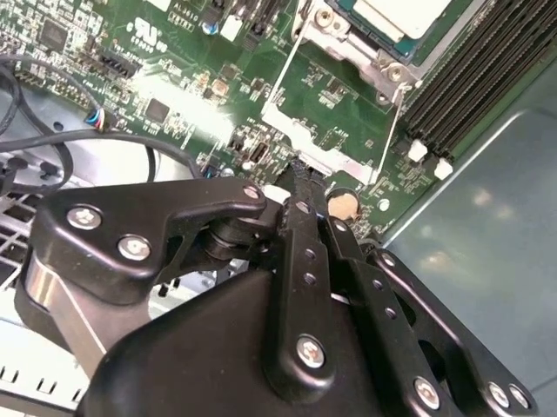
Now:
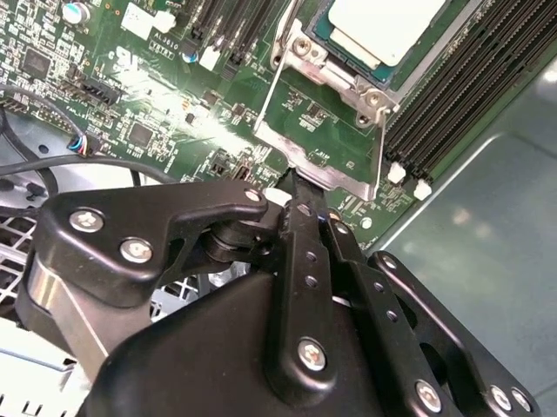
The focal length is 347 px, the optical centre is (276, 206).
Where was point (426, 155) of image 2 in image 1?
[448, 133]
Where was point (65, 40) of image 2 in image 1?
[84, 10]
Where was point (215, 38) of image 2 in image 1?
[237, 8]
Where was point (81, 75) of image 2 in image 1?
[99, 47]
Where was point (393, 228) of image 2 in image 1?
[411, 210]
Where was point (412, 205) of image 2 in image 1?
[431, 186]
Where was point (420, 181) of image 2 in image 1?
[441, 159]
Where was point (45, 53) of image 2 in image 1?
[63, 24]
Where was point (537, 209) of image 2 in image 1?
out of view
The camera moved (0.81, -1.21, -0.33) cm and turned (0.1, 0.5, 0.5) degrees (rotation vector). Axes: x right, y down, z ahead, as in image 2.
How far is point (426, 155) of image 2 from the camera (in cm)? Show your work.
In image 1: (448, 133)
Lens distortion: small
With the camera's turn undone = (448, 133) rotated by (-0.1, -0.5, -0.5) degrees = (444, 132)
Shift in y = 132 - 155 = -23 px
Pixels from centre = 132 - 206 = -74 px
Depth = (focal length * move down - pixels from centre * move ahead) / shift = (347 * (-1.21) - (-74) * (-0.33)) / (-23) = (-419.87 - 24.42) / (-23) = -444.29 / (-23) = 19.3 cm
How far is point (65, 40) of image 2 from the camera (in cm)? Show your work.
In image 1: (84, 10)
Lens distortion: small
With the camera's turn undone = (84, 10) rotated by (-0.1, -0.5, -0.5) degrees = (79, 12)
Shift in y = 12 - 40 = -28 px
Pixels from centre = 12 - 206 = -194 px
Depth = (focal length * move down - pixels from centre * move ahead) / shift = (347 * (-1.21) - (-194) * (-0.33)) / (-28) = (-419.87 - 64.02) / (-28) = -483.89 / (-28) = 17.3 cm
